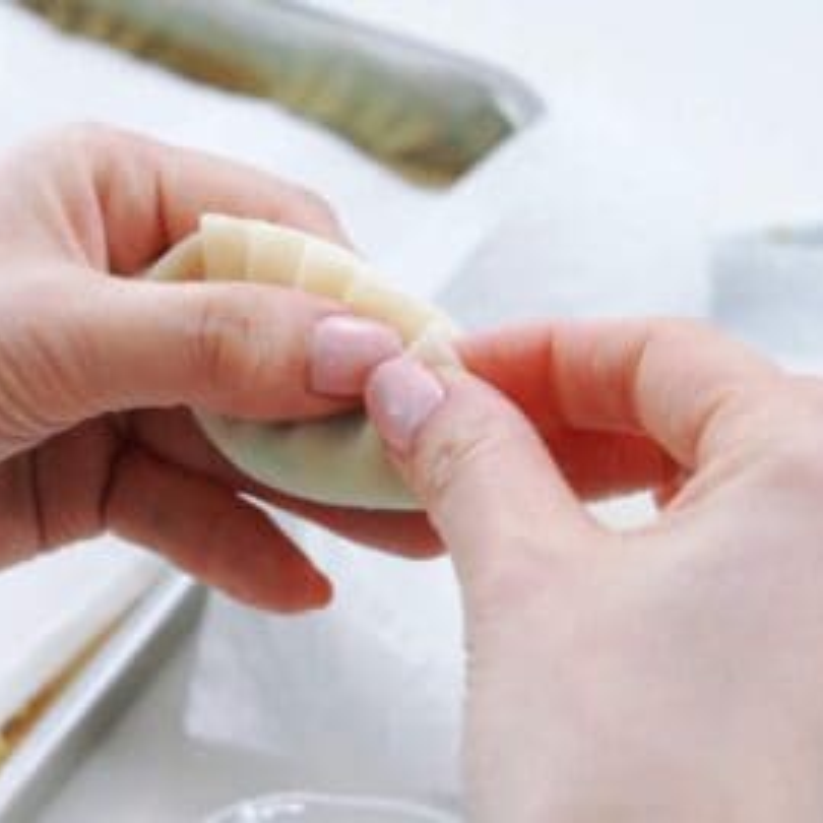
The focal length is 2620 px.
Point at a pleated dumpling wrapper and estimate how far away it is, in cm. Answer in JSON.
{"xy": [324, 440], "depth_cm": 44.0}
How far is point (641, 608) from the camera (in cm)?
35.7
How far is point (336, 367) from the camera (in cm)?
42.4
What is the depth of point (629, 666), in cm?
35.4
